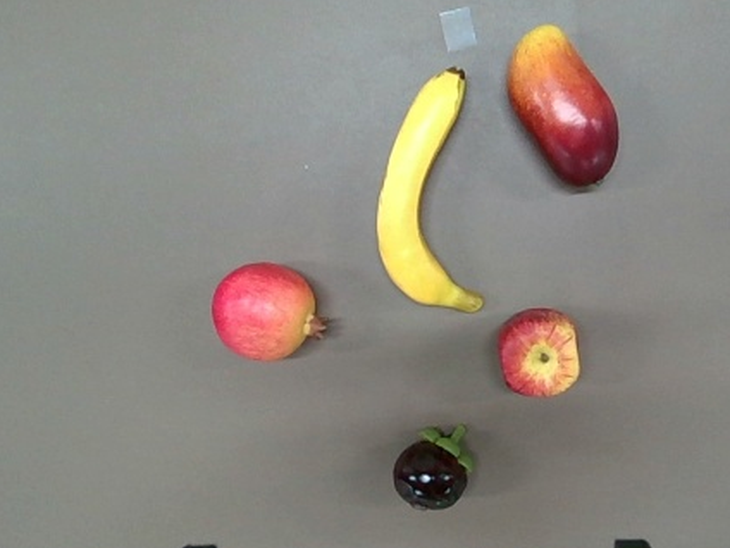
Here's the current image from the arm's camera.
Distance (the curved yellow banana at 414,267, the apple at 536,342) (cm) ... 11.3
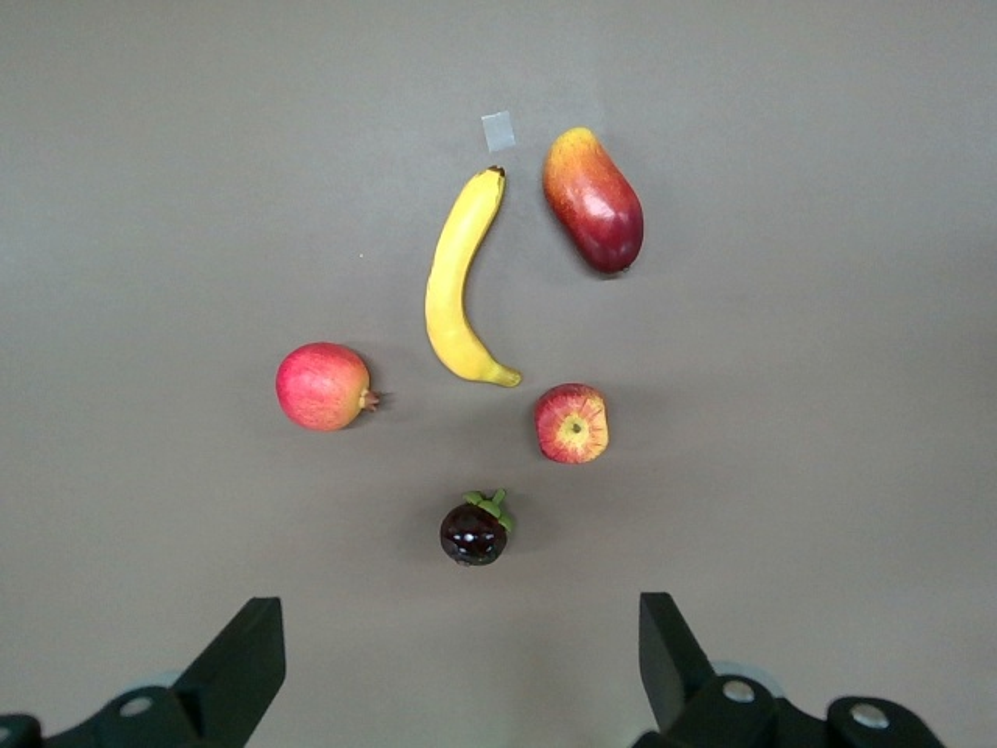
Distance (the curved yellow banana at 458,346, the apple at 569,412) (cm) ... 11.2
